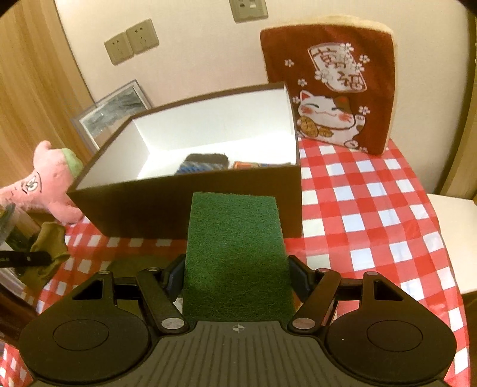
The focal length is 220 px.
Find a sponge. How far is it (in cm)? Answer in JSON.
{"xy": [237, 276], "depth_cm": 11.7}
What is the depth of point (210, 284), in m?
0.112
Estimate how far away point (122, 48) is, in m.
0.462
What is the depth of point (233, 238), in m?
0.132
